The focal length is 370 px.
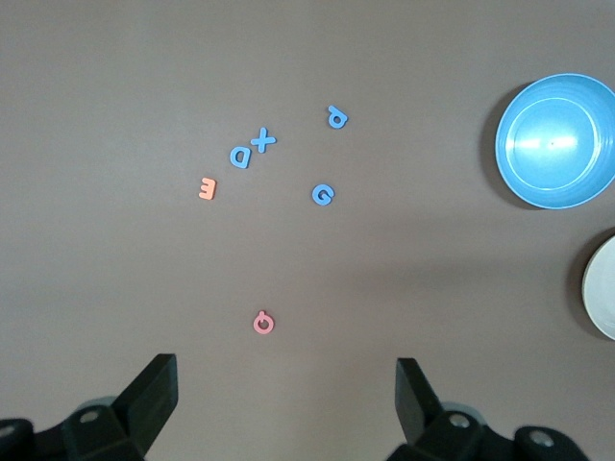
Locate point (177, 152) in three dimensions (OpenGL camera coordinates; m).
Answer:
(-0.209, 0.130, -0.584)

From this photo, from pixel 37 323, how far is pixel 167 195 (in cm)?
31.6

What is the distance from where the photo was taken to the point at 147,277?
611 mm

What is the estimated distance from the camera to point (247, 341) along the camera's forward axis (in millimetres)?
625

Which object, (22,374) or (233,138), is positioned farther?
(22,374)

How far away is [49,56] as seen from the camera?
56.6 cm

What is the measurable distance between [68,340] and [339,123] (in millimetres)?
577

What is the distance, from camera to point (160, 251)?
1.986ft

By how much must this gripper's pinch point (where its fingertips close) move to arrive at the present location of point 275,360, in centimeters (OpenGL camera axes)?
(-4.9, -15.1, -46.5)

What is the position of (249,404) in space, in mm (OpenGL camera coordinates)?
(-106, -294, -641)

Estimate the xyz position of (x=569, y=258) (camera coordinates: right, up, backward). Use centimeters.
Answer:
(42.3, -4.0, -60.3)

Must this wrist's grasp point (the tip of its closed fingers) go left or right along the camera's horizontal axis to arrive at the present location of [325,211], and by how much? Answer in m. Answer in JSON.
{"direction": "right", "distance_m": 0.034}

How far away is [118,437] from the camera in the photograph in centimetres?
9.3

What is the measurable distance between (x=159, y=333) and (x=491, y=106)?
650mm

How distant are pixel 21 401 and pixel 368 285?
0.632 metres

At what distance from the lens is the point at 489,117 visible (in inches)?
22.60

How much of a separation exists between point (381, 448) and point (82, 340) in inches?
21.64

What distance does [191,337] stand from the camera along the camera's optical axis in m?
0.625

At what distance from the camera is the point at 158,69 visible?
0.567m

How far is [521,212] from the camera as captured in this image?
59.4cm

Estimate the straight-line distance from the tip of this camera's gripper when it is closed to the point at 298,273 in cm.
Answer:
44.5

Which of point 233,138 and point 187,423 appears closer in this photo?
point 233,138

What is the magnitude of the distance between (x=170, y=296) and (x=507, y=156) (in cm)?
58.6

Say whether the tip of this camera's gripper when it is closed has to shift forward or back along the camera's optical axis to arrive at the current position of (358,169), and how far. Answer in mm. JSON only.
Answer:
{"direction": "forward", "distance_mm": 422}

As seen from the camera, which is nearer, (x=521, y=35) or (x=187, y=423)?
(x=521, y=35)
